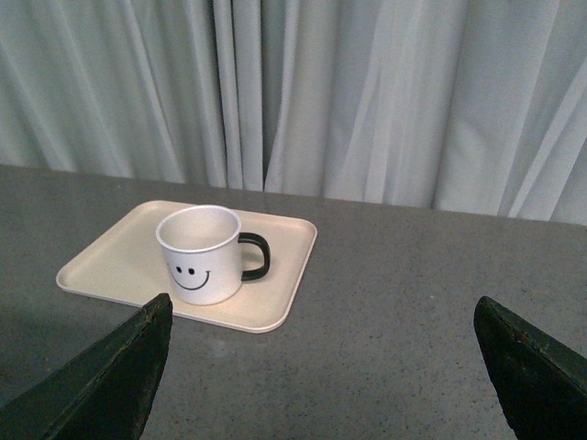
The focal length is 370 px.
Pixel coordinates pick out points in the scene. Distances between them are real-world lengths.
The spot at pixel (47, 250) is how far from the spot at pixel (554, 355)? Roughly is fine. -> 0.62 metres
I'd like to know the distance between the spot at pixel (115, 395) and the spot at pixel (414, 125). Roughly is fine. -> 0.57 metres
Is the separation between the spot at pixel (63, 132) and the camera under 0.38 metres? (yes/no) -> no
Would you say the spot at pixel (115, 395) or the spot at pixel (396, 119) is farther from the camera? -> the spot at pixel (396, 119)
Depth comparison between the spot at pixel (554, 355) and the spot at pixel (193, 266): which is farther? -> the spot at pixel (193, 266)
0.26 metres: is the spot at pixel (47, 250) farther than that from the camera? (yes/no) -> yes
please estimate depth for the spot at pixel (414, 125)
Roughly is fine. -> 0.57 metres
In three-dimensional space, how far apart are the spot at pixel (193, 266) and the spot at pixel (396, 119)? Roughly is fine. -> 0.37 metres
